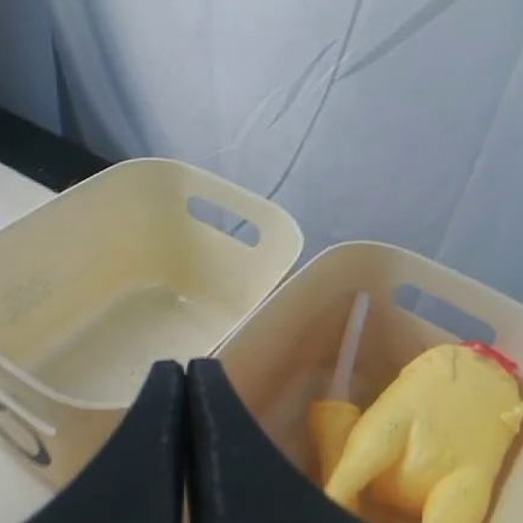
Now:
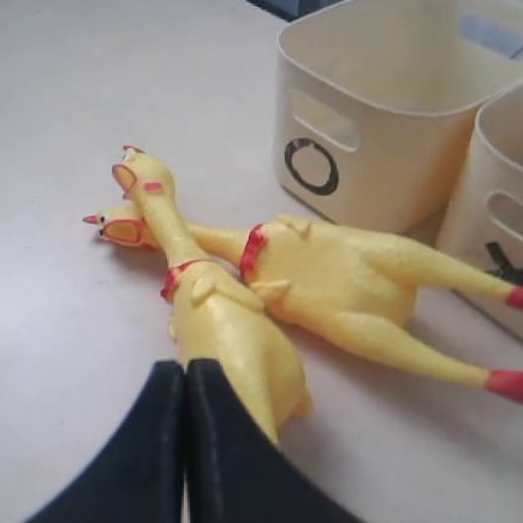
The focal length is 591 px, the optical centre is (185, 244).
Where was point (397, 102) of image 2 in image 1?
[141, 283]
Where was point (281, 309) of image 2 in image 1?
out of view
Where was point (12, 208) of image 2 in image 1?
out of view
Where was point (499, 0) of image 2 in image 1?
[220, 185]
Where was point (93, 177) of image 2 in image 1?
out of view
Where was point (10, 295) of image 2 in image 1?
out of view
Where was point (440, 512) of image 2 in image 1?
out of view
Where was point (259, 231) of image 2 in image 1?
out of view
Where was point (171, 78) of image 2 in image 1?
out of view
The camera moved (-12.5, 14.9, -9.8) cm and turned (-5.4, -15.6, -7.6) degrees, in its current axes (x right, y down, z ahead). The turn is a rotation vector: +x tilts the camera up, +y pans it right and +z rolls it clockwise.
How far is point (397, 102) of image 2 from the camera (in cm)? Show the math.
In image 1: (141, 283)
Lens distortion: small
With the camera's turn undone = (141, 283) rotated by (5.4, 15.6, 7.6) degrees = (302, 232)
Parallax in y = 232 - 102 = 130 px
Pixels from centre = 232 - 244 = -12 px
Depth = (focal length * move down - pixels from centre * move ahead) / parallax = (591 * 14.9 - (-12) * (-9.8)) / 130 = (8805.9 - 117.6) / 130 = 8688.3 / 130 = 66.8 cm
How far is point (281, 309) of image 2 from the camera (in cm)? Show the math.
In image 1: out of view, so can't triangulate
Depth by eye ~ 45.0 cm
